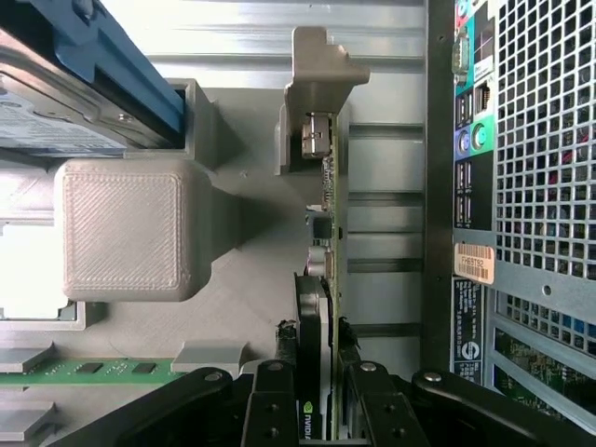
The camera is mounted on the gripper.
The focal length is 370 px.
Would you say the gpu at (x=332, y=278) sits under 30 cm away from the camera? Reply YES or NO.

YES

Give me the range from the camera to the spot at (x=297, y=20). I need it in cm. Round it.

21 cm

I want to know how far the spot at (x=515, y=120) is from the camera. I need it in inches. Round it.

6 in

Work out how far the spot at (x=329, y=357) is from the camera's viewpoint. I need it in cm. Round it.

13 cm

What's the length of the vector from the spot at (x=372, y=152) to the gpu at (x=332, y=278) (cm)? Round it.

10 cm

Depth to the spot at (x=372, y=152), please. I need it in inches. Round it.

9 in

